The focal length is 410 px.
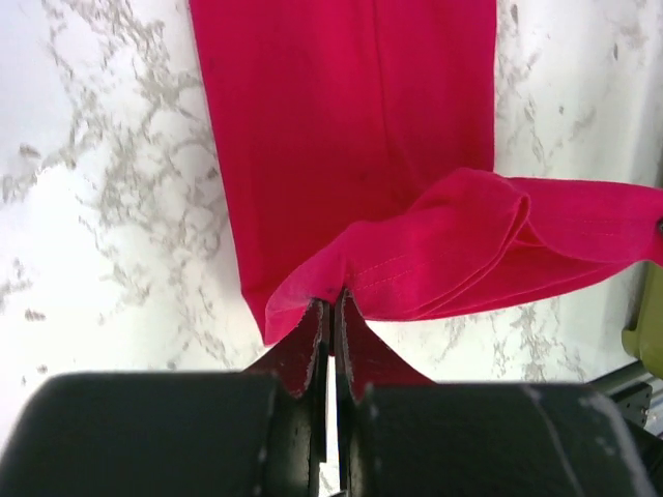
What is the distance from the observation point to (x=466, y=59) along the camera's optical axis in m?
0.294

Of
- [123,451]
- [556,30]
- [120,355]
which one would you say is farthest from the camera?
[556,30]

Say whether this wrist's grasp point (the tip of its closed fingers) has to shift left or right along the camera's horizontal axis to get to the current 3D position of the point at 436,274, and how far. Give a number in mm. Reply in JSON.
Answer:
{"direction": "right", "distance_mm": 43}

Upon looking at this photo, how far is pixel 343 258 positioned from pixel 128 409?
0.379ft

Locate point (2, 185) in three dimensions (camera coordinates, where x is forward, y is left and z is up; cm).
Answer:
(20.6, 17.2, 3.3)

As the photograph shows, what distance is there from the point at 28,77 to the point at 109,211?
75mm

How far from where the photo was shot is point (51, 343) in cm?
23.2

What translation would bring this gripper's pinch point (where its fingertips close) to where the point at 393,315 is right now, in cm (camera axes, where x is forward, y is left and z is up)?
(1.3, -2.4, -0.7)

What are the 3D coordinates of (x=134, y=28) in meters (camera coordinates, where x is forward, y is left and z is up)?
(0.213, 0.108, 0.118)

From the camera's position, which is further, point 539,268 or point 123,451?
point 539,268

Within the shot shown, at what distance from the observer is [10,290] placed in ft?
0.715

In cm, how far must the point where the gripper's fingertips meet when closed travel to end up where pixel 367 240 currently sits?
2.6

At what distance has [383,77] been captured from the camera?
0.271 meters

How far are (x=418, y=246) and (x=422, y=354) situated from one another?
0.212 meters

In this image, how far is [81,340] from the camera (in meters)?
0.239

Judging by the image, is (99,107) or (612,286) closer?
(99,107)

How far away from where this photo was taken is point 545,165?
0.361 meters

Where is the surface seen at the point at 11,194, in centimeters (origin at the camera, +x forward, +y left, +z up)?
(20.8, 16.9, 2.9)

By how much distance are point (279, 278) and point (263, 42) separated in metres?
0.145

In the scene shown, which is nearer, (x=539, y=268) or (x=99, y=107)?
(x=539, y=268)

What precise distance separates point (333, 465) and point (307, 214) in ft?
0.644

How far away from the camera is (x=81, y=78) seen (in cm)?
20.8

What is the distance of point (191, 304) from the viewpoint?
26.0cm

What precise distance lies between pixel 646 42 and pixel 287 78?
1.178ft

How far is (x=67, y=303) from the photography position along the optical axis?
0.231 meters

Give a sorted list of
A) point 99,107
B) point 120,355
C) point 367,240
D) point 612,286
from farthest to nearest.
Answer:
point 612,286
point 120,355
point 99,107
point 367,240

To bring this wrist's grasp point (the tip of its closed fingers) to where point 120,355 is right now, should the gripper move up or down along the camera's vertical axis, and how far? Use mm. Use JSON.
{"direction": "down", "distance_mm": 47}
